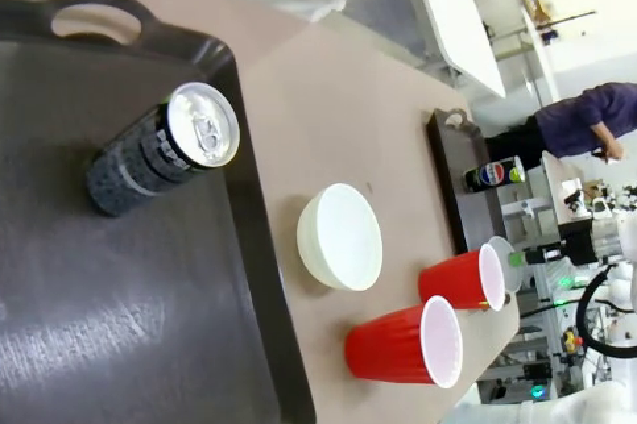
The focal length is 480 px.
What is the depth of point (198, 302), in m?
0.36
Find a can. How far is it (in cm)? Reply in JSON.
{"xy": [186, 137], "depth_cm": 23.1}
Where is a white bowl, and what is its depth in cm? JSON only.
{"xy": [338, 232], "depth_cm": 47.4}
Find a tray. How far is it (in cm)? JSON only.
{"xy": [133, 370], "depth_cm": 29.9}
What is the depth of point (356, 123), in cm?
62.6
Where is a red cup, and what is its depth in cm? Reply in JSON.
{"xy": [412, 345], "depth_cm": 45.7}
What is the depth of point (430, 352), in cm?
50.0
